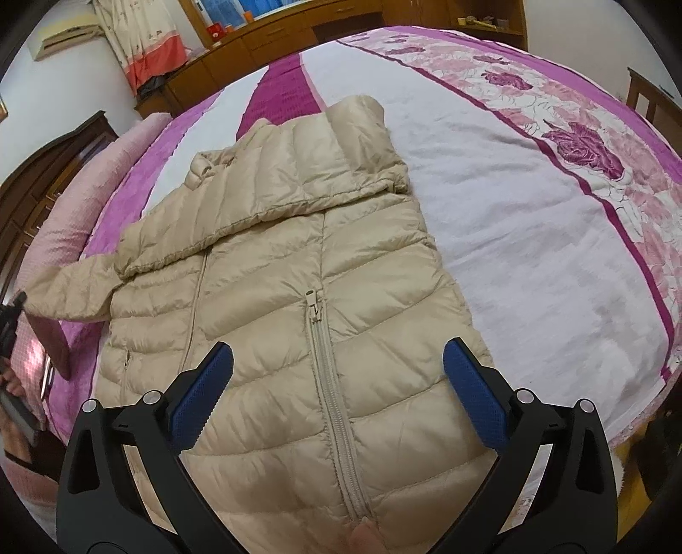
distance camera the spot at (411, 62)
I need it in centimeters. 42 centimeters
Which lies at the greater depth: the spot at (393, 136) or the spot at (256, 478)? the spot at (393, 136)
Is the spot at (137, 299) or the spot at (122, 223) the nearer one? the spot at (137, 299)
